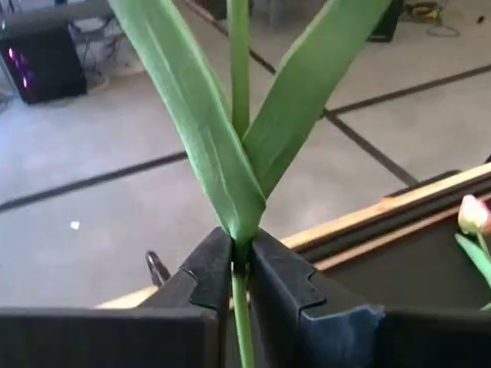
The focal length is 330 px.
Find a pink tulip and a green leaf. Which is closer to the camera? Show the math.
Pink tulip: pixel (476, 216), depth ≈ 36.8 cm
Green leaf: pixel (280, 143), depth ≈ 9.5 cm
Compare the depths: 9.5 < 36.8
Closer: green leaf
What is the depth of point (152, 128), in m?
2.27
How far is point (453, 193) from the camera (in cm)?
41.6
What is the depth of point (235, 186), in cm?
9.3
